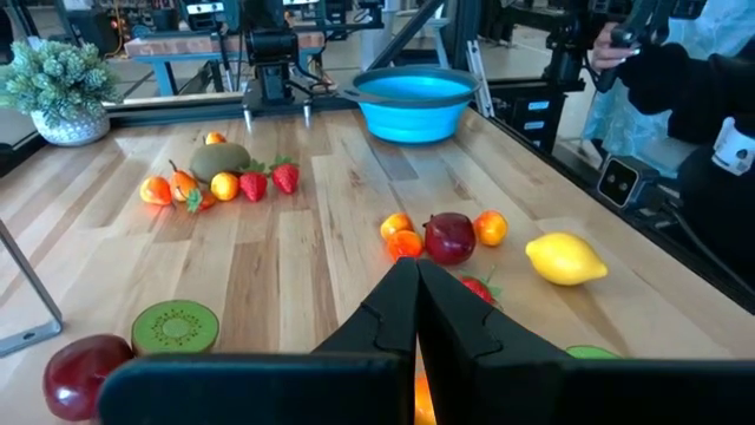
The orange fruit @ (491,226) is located 276 millimetres from the end effector's fingertips.
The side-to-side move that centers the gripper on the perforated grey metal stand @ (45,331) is 268 millimetres left.
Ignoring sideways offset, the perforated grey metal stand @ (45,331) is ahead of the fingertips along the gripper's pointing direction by 145 millimetres.
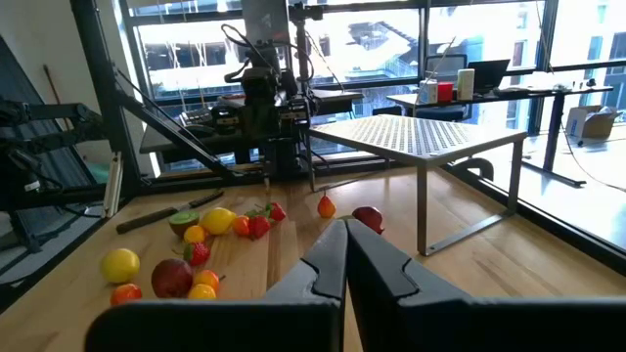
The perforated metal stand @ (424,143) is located 369 millimetres from the end effector's fingertips.
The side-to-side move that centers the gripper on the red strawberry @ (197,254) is 179 millimetres left.
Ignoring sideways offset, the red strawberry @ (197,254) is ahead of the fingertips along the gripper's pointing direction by 272 millimetres.
